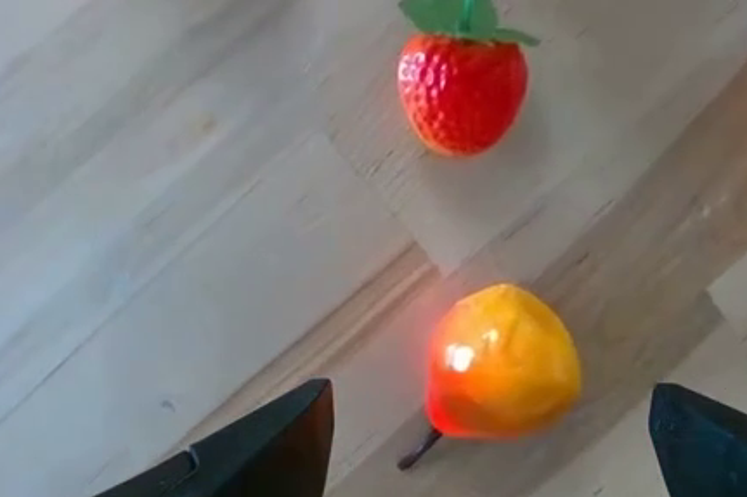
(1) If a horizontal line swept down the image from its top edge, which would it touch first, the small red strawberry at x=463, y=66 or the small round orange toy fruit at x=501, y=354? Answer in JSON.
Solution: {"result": "the small red strawberry"}
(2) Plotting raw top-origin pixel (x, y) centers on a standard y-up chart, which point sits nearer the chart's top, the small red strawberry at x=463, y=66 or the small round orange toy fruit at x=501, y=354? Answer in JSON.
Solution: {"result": "the small round orange toy fruit"}
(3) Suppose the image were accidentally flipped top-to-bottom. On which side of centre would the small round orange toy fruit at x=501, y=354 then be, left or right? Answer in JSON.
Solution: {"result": "right"}
